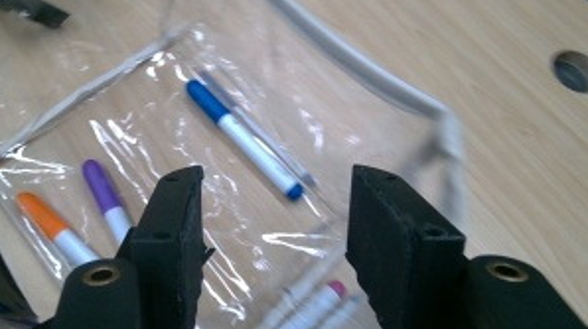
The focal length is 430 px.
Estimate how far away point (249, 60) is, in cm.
39.2
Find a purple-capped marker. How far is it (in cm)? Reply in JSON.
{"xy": [97, 178], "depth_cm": 32.9}
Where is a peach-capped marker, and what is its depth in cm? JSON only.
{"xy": [56, 227], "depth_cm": 31.1}
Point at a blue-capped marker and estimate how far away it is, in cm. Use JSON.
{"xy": [271, 166], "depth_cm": 33.9}
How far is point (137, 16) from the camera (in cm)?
40.6
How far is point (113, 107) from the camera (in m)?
0.36
